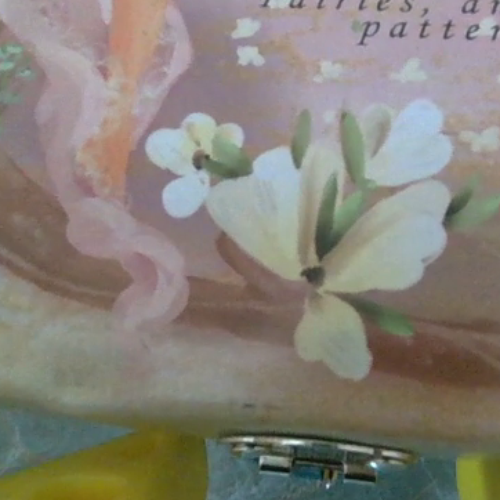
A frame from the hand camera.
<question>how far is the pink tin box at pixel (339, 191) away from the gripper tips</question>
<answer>Approx. 52 millimetres</answer>
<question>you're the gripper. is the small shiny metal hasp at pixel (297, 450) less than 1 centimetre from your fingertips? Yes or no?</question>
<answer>No</answer>
